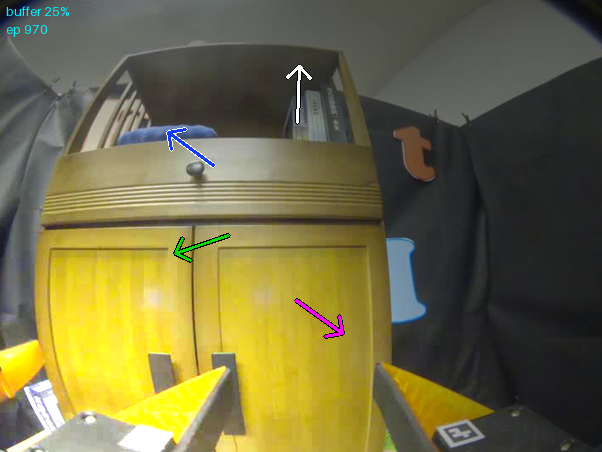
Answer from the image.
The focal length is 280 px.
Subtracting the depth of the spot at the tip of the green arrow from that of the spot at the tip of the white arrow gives 32.7 cm.
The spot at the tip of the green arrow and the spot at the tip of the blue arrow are 24.9 cm apart.
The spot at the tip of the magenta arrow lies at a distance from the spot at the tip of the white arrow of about 76.9 cm.
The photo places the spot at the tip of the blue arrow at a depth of 40.5 cm.
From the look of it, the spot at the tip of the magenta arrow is 33.7 cm from the camera.
